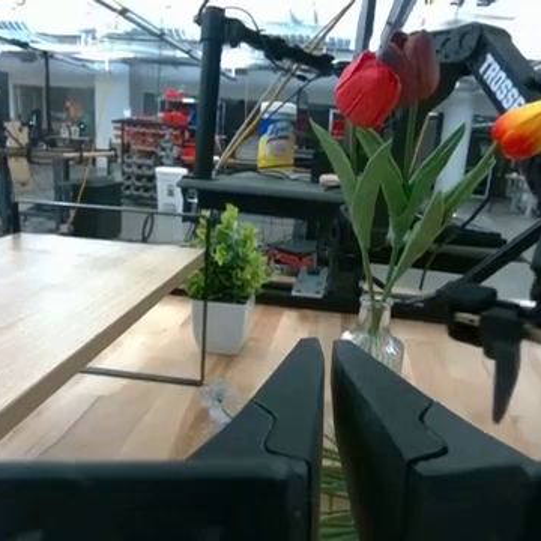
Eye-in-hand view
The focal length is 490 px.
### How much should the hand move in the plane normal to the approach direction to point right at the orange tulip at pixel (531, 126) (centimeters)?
15.8 centimeters to the right; 3.8 centimeters up.

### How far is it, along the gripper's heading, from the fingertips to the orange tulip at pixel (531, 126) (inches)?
9.8 inches.

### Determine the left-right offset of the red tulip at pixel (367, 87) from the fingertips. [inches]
1.7 inches to the right.

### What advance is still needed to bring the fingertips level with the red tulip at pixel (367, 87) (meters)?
0.235 meters.

